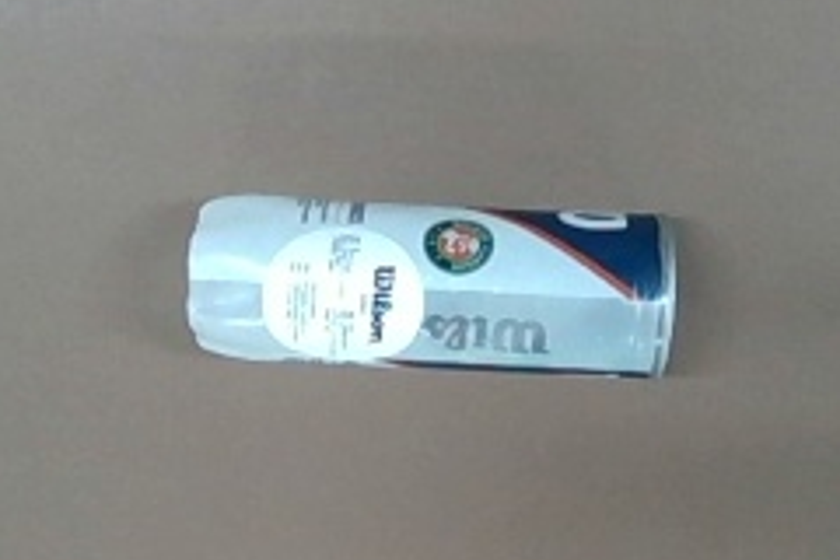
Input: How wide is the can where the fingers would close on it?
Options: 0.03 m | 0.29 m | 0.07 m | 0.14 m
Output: 0.07 m
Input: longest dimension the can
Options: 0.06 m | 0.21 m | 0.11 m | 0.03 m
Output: 0.21 m
